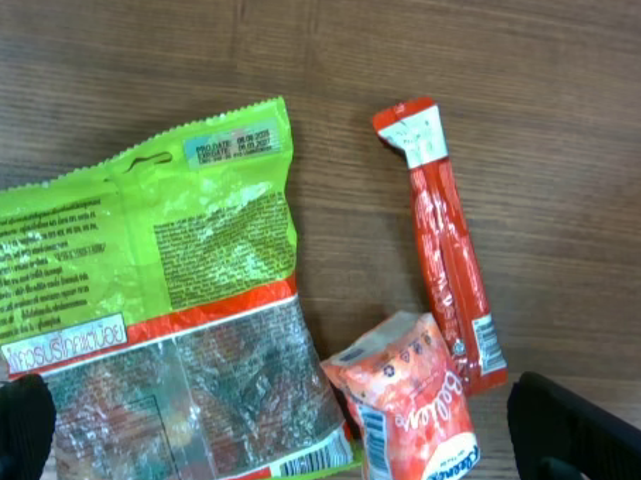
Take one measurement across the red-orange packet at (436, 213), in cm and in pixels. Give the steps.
True size ~ 15.3 cm
Edges: (401, 103), (492, 387)
Size in pixels = sqrt((492 - 401)**2 + (387 - 103)**2) = 298 px
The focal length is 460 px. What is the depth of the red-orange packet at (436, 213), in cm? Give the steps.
Depth = focal length * true size / size in pixels = 460 * 15.3 / 298 = 23.6 cm
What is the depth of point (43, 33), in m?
0.20
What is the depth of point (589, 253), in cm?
25.2
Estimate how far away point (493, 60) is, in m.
0.24
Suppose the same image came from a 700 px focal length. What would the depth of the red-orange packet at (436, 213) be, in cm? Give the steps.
Depth = focal length * true size / size in pixels = 700 * 15.3 / 298 = 35.9 cm
